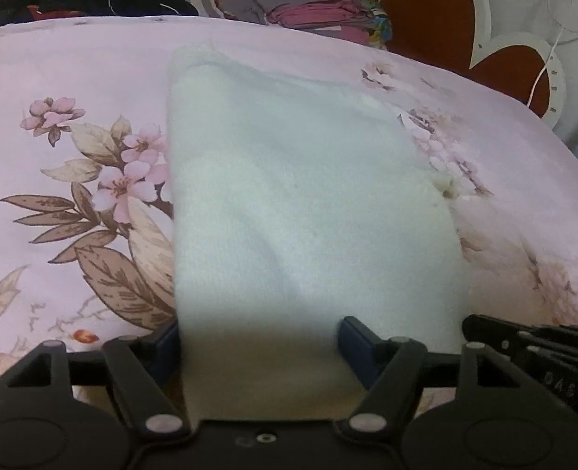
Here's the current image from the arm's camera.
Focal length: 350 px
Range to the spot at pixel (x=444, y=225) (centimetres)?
21.4
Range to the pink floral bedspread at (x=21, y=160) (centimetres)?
16.8
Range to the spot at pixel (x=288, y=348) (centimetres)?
14.2
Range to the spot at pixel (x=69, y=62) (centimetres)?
25.1
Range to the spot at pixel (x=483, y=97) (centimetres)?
61.0
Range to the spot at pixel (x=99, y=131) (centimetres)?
20.5
